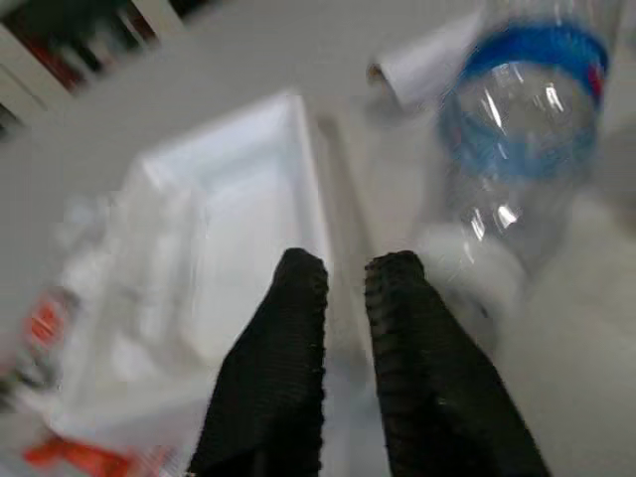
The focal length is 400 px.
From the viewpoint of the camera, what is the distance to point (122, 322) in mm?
173

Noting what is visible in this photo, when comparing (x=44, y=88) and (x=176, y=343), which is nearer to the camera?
(x=176, y=343)

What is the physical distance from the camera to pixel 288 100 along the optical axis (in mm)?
216

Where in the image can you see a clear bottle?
(532, 130)

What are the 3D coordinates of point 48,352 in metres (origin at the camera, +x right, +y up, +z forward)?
(-0.146, -0.063, 0.213)

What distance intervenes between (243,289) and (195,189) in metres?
0.091

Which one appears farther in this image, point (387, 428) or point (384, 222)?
point (384, 222)

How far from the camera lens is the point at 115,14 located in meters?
0.841

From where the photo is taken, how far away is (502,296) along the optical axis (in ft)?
0.352

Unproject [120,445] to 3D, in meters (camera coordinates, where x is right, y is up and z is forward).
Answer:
(-0.073, -0.077, 0.145)

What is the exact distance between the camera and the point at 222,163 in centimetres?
23.5

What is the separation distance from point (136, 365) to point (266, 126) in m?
0.136

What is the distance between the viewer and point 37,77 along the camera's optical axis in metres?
0.844

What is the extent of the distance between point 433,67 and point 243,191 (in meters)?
0.119

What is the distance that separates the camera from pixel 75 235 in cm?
28.6

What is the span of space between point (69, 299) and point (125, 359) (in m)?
0.102

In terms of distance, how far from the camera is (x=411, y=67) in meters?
0.190

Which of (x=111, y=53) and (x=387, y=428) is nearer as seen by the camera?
(x=387, y=428)
